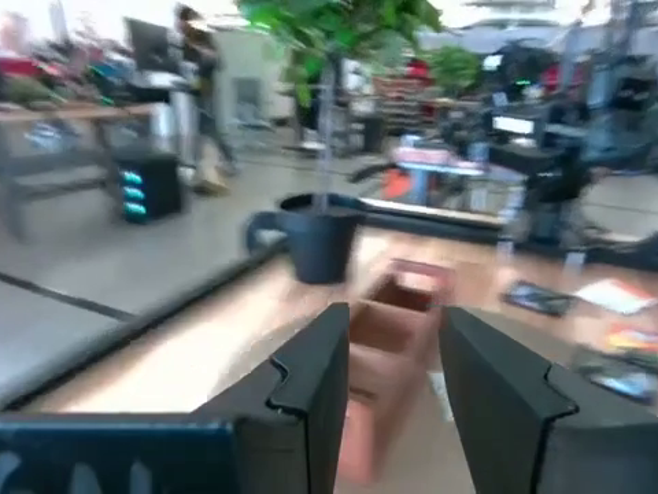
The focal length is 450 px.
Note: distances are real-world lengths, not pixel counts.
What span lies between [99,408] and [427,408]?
270mm

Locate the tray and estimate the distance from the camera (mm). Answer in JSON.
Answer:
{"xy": [394, 309], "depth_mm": 431}

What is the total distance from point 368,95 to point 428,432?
13.384 ft

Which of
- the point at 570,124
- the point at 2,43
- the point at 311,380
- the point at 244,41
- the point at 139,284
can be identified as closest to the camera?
the point at 311,380

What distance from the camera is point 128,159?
3.51 metres

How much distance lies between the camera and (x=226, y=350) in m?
0.45

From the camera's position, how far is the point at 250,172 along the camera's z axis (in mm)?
4875

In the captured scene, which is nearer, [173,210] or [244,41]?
[173,210]

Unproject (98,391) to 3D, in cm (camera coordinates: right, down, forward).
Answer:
(-20.0, 12.6, 39.9)

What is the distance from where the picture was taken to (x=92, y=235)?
11.019 feet

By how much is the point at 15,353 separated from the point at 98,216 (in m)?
2.09

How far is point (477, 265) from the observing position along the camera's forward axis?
65.4 centimetres

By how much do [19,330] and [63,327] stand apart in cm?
18.0

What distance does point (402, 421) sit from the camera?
0.35m

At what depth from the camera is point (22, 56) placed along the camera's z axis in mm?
3330

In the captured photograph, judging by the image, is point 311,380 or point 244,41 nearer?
point 311,380

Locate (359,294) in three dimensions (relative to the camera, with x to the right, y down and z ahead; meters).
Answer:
(0.041, 0.061, 0.568)

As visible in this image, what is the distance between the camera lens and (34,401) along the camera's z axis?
374mm
